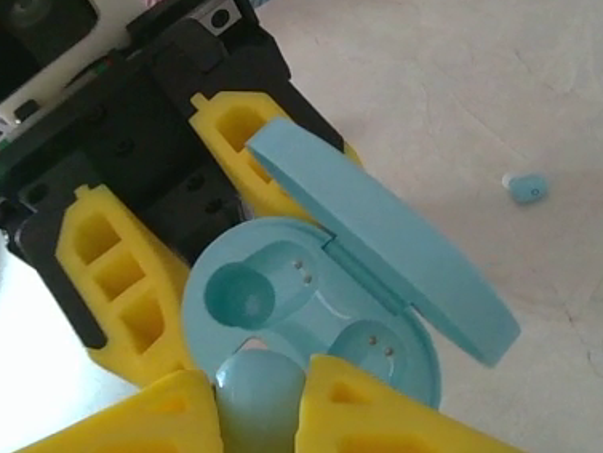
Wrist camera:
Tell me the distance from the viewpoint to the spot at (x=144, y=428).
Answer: Roughly 7.3cm.
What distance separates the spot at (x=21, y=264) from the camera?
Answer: Roughly 64.1cm.
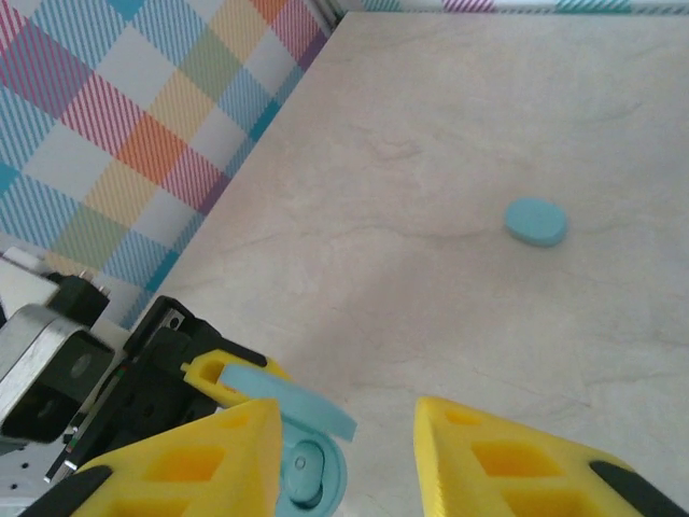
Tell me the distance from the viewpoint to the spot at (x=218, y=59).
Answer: Roughly 71.5cm.
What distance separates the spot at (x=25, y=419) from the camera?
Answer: Roughly 14.2cm.
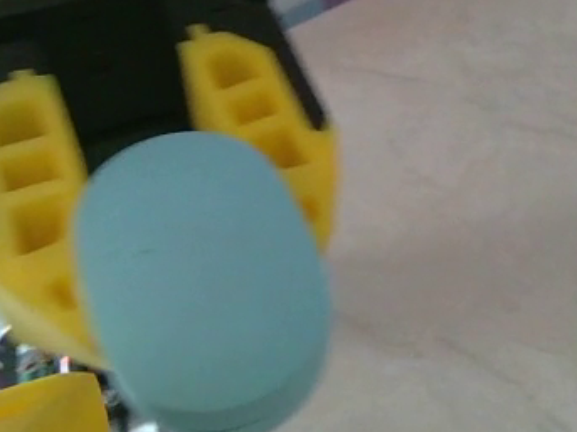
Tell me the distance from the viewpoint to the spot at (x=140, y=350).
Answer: Roughly 11.0cm.
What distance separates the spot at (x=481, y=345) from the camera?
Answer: Roughly 44.2cm.
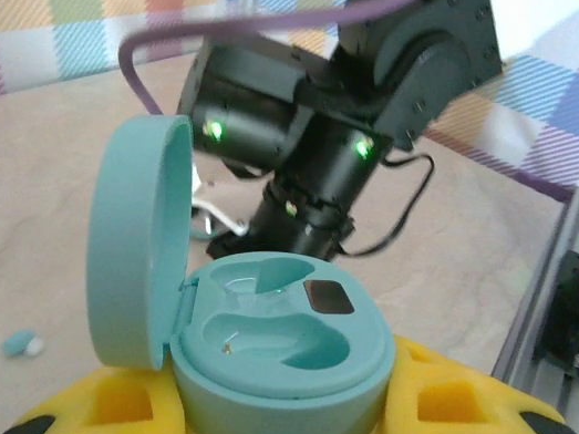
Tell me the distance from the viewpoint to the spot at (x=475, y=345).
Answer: Roughly 42.2cm.
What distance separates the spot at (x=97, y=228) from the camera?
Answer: Roughly 5.2cm.
